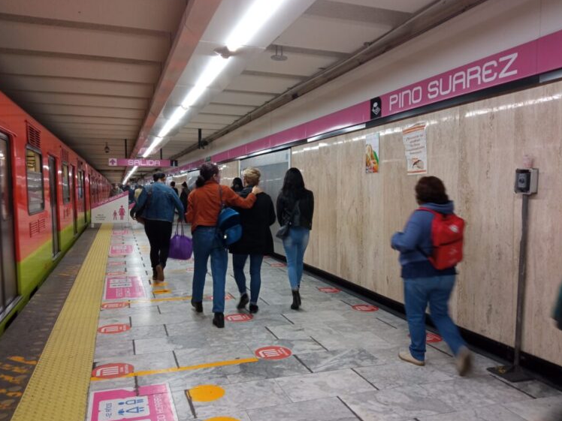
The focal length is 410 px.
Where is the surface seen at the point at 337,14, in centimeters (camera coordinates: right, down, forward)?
(52, -178, 373)

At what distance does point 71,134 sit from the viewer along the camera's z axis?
10985 mm

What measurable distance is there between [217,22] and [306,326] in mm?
2736

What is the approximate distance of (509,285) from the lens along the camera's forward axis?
3.04 m

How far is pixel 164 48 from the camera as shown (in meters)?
4.52

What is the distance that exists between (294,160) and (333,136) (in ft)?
4.34

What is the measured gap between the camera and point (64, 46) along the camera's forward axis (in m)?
4.39

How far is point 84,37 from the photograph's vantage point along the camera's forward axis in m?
4.17

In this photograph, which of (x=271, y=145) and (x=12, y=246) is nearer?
(x=12, y=246)

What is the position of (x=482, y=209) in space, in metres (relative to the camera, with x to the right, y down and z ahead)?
(1.59, -0.01, 3.23)

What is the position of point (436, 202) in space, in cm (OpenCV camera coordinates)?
(105, -6, 276)

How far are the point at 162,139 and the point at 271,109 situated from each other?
9.29 ft

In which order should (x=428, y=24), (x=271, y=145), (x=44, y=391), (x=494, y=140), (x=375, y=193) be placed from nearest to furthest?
(x=44, y=391), (x=494, y=140), (x=428, y=24), (x=375, y=193), (x=271, y=145)

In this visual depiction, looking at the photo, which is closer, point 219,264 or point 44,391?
point 44,391

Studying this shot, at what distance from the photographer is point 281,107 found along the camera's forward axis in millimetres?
7292

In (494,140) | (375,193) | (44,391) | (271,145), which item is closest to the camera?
(44,391)

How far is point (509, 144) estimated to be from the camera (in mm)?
3002

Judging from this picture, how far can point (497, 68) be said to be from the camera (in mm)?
3067

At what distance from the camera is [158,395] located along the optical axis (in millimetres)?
2539

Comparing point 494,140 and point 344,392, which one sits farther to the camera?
point 494,140

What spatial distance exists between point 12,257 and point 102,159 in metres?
16.3

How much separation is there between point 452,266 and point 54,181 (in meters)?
6.27

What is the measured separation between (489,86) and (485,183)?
0.74 meters
